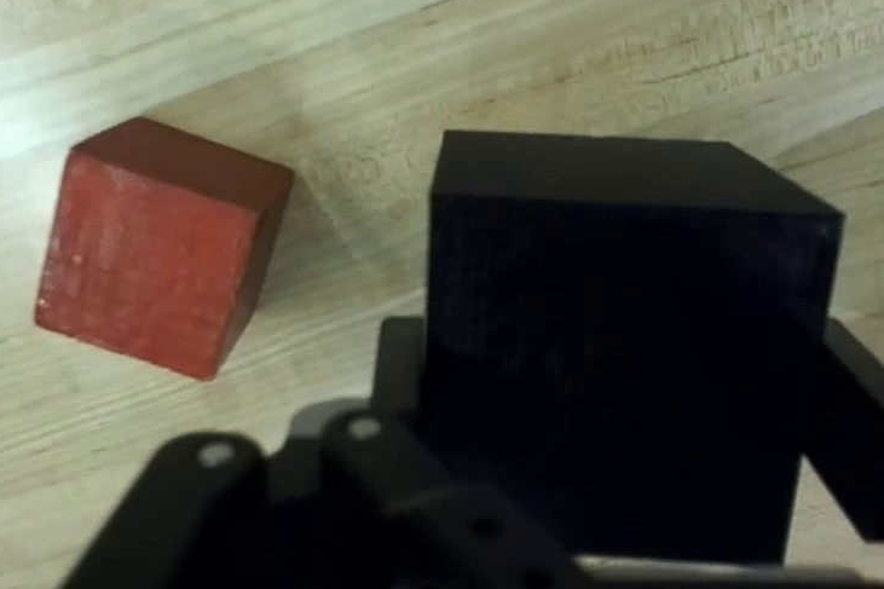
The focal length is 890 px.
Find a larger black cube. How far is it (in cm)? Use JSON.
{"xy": [634, 253], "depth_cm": 14.2}
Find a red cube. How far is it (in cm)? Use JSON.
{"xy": [172, 202], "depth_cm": 22.2}
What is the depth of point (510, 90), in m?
0.26
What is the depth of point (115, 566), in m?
0.09
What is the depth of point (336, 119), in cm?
26.3
